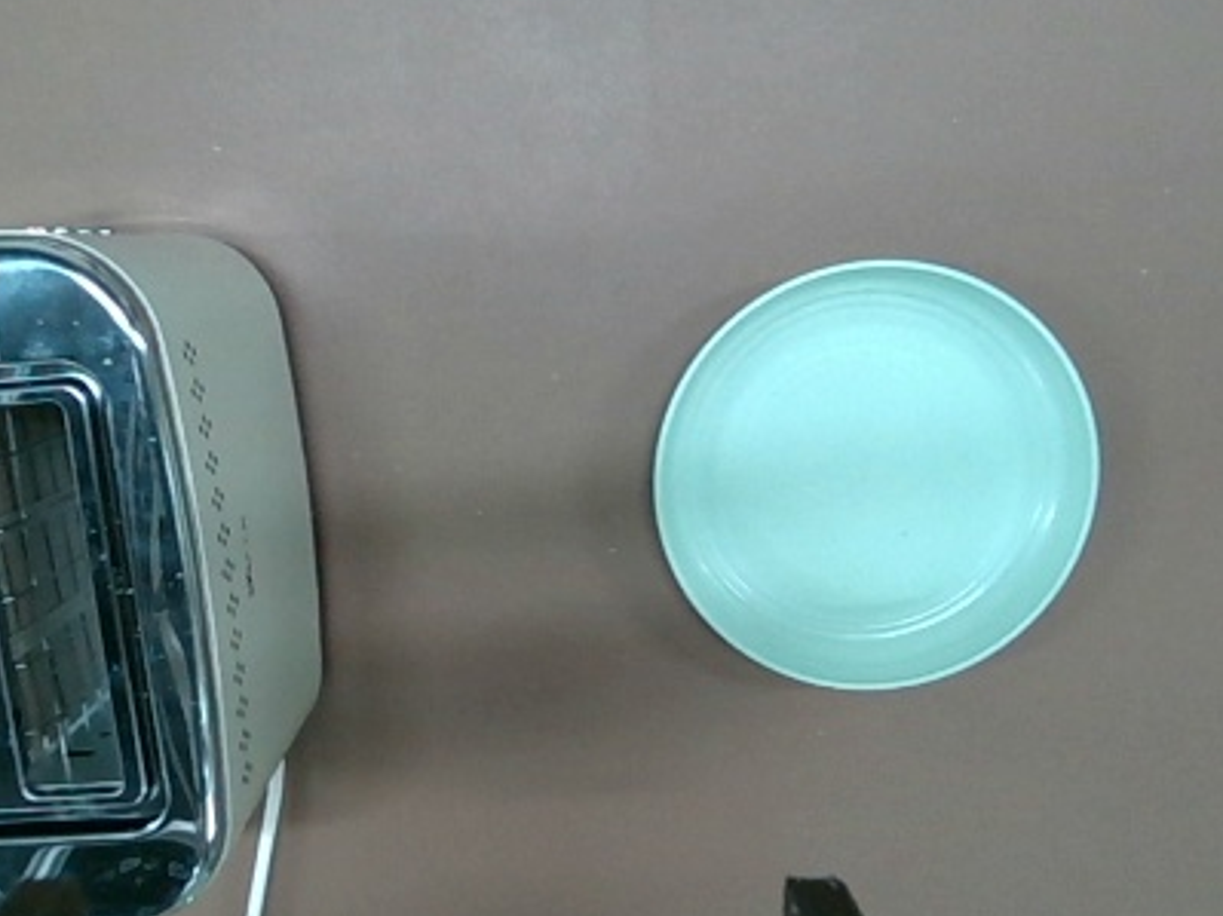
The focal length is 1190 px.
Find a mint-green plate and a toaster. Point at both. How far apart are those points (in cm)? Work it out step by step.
Mint-green plate: at (881, 458), depth ≈ 55.2 cm
Toaster: at (22, 448), depth ≈ 40.5 cm
Gap in the image plane ≈ 33.9 cm
Depth gap = 55.2 − 40.5 = 14.7 cm
Distance = √(gap in the image plane² + depth gap²) = √(33.9² + 14.7²) = 36.9 cm
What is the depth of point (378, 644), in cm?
58.7
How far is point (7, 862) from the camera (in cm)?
41.7
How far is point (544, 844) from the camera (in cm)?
60.3
